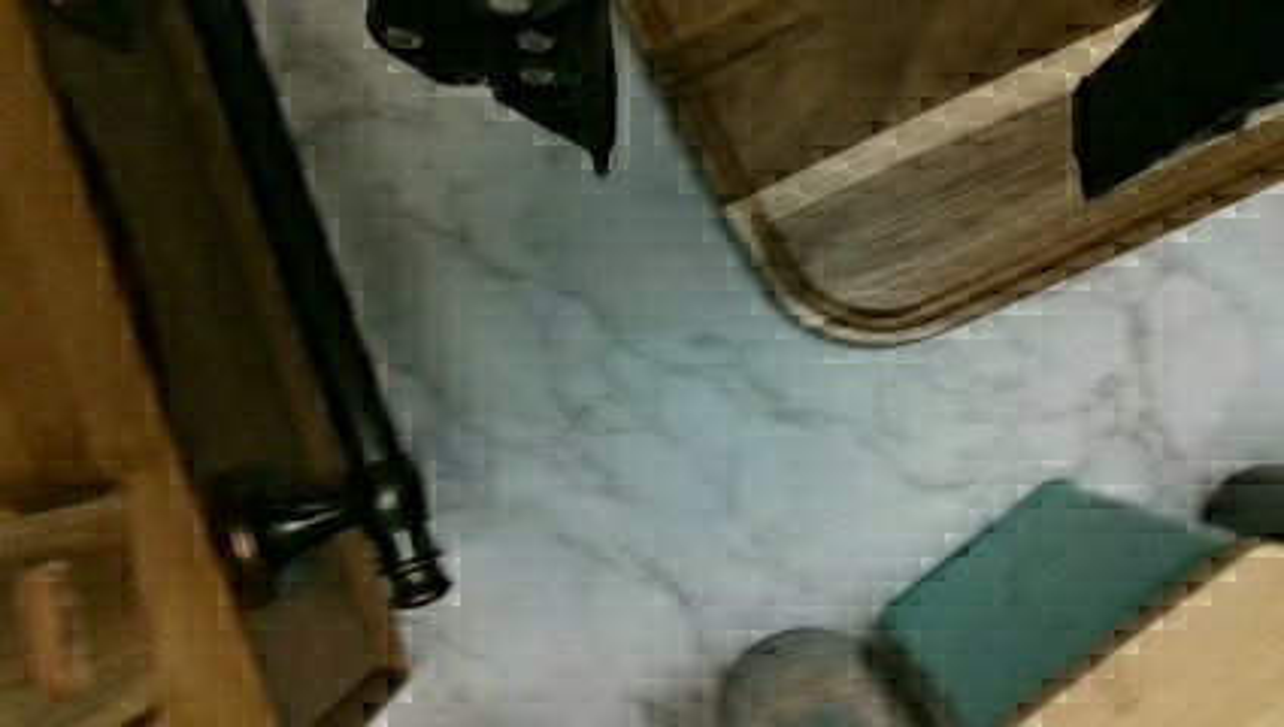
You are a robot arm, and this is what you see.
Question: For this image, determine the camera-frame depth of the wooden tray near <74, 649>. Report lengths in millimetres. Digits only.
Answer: 278

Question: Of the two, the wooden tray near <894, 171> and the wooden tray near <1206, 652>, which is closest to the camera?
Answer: wooden tray near <1206, 652>

